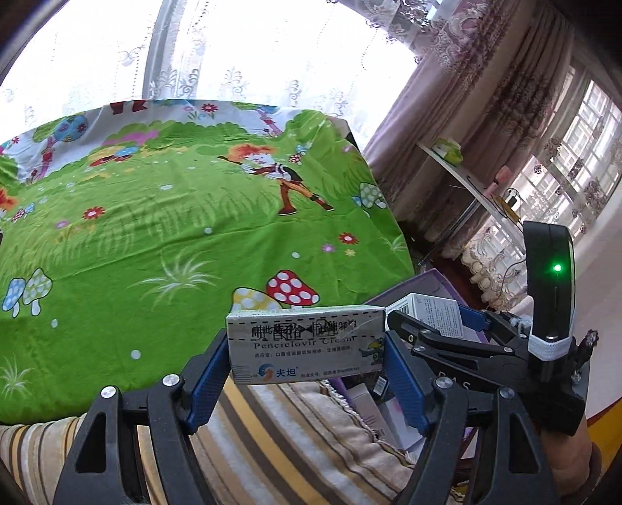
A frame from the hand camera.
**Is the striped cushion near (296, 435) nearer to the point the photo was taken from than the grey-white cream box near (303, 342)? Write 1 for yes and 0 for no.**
0

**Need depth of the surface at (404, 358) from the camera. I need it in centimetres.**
About 8.8 centimetres from the camera.

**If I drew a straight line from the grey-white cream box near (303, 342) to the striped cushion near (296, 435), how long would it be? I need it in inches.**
Around 3.1 inches.

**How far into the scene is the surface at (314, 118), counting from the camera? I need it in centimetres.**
Depth: 50.3 centimetres.

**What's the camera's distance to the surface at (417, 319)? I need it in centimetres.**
Somewhere near 16.3 centimetres.

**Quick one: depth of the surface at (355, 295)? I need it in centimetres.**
Its depth is about 30.9 centimetres.

